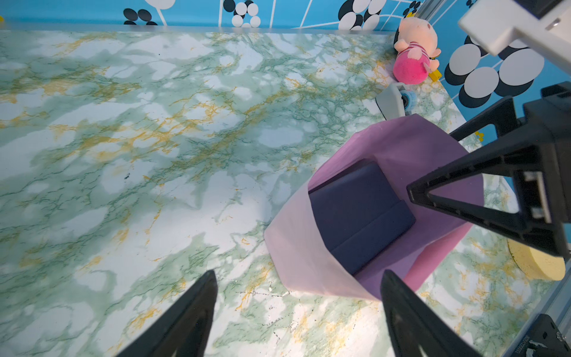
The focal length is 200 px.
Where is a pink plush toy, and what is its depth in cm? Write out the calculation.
Pixel: (417, 42)
Edges: (416, 84), (418, 18)
Apparent size = sqrt((418 - 416)**2 + (84 - 18)**2) = 66 px
Real size ~ 16.0 cm
Distance = focal length * real size / apparent size = 200 * 16.0 / 66 = 48.5 cm
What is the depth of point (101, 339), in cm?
20.7
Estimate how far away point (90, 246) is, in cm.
23.1
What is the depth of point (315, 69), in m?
0.453
